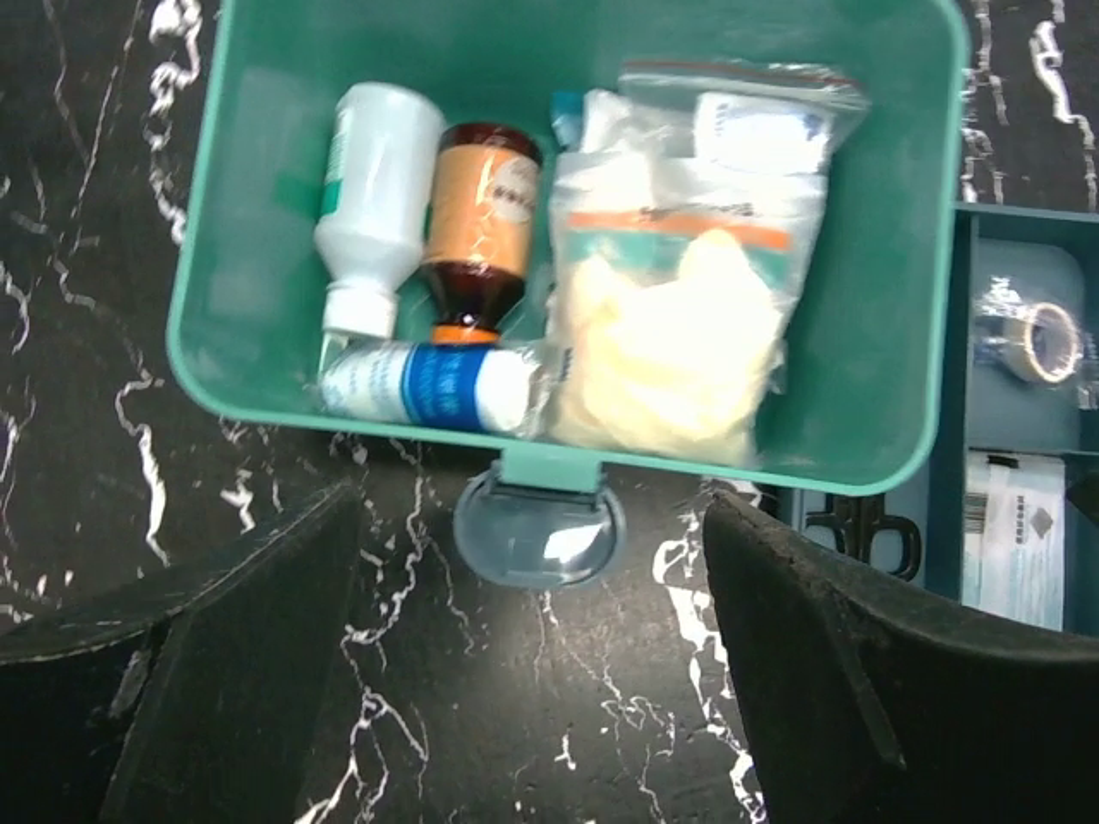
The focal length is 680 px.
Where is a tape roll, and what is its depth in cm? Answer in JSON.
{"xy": [1043, 351], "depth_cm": 30.6}
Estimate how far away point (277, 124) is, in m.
0.230
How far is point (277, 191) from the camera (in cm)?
24.2
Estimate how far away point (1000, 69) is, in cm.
32.9
